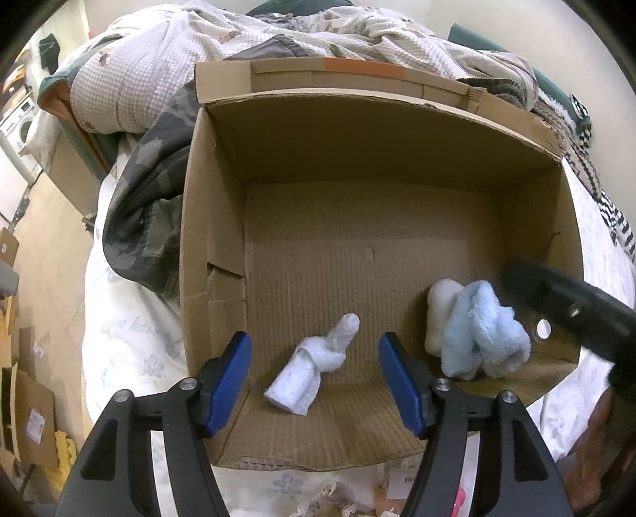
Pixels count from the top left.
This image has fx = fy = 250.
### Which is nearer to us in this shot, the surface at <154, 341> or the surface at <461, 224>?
the surface at <154, 341>

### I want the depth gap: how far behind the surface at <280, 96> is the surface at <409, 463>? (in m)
0.05 m

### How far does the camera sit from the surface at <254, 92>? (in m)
0.22 m

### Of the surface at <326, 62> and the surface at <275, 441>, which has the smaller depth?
the surface at <275, 441>

